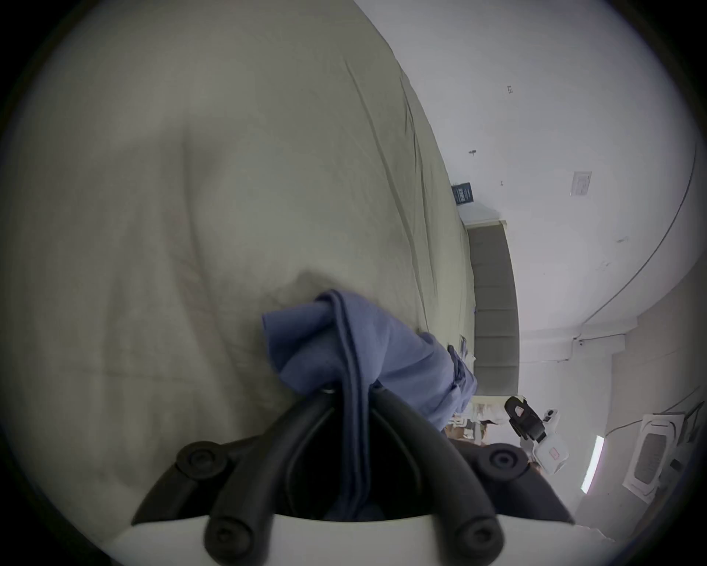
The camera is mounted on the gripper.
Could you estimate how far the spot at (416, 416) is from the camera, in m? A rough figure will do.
0.06 m.
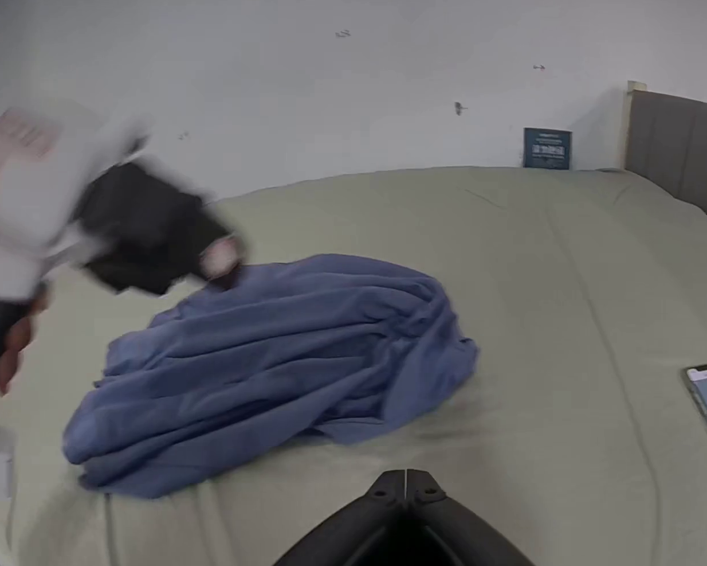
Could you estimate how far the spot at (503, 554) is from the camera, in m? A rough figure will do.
0.05 m.
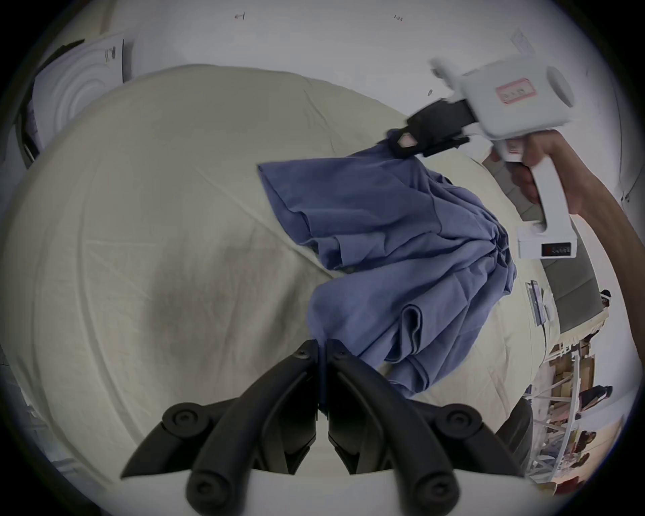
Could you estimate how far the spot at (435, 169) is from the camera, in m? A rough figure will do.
0.40 m.
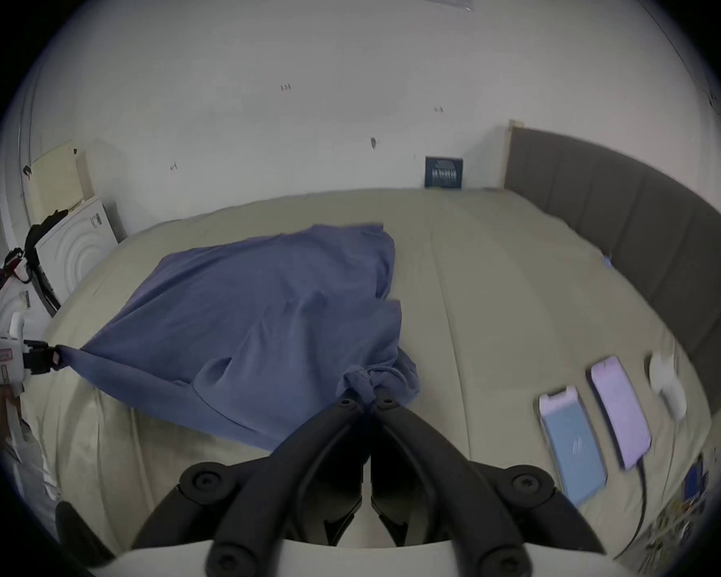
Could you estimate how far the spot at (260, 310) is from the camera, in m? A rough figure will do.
0.28 m.
